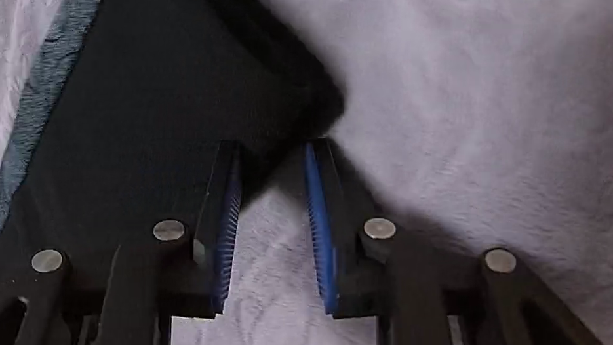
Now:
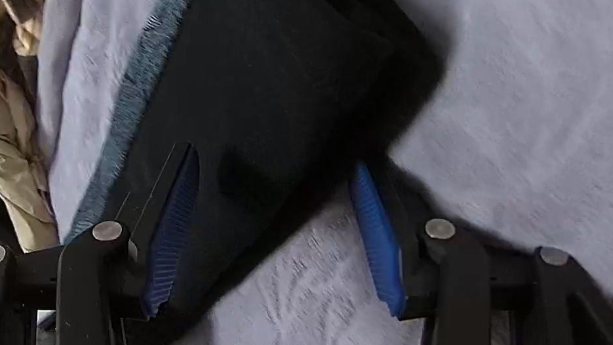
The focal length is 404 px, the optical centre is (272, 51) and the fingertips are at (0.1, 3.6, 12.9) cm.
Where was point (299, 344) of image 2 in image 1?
[219, 338]
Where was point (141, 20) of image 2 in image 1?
[43, 29]
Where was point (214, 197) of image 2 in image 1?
[128, 207]
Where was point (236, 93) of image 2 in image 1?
[147, 113]
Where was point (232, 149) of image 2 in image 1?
[144, 164]
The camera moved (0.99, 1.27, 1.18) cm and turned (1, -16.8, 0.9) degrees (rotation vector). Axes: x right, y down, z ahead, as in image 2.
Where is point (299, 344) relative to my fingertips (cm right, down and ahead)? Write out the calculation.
Match in image 1: (219, 338)
Lens distortion: too large to triangulate
Depth ≈ 11.5 cm
Right of the camera ≈ 0.9 cm
Down from the camera ≈ 10.4 cm
From the fingertips = (right, down, depth) - fingertips = (0.9, 10.4, 11.5) - (0.1, 3.6, 12.9) = (0.8, 6.8, -1.4) cm
Is that point where the fingertips would close? no
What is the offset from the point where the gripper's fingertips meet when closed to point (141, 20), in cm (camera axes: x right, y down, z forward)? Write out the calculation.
Match in image 1: (43, 29)
Lens distortion: too large to triangulate
Depth ≈ 25.1 cm
Right of the camera ≈ -8.5 cm
Down from the camera ≈ -2.0 cm
From the fingertips = (right, down, depth) - fingertips = (-8.5, -2.0, 25.1) - (0.1, 3.6, 12.9) = (-8.6, -5.6, 12.2) cm
Is that point where the fingertips would close? no
